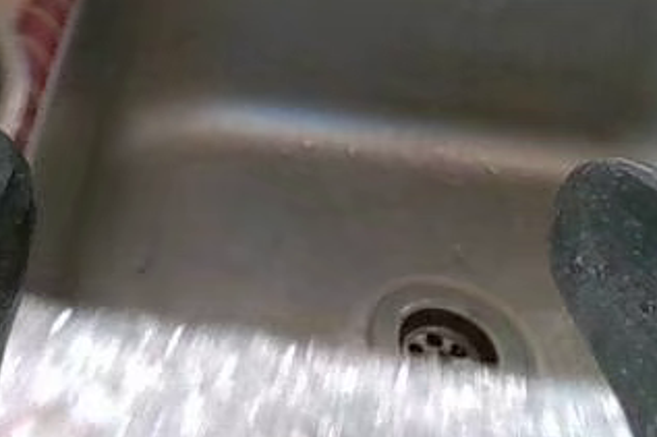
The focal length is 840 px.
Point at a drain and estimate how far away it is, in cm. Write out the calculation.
Pixel: (444, 336)
Edges: (400, 327), (494, 345)
Apparent size = √((494 − 400)² + (345 − 327)²) = 96 px
Physical size ≈ 5.0 cm
Distance = focal length × physical size ÷ apparent size = 840 × 5.0 ÷ 96 = 43.8 cm
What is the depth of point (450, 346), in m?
0.433
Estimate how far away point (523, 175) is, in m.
0.519
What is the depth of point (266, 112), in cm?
49.6
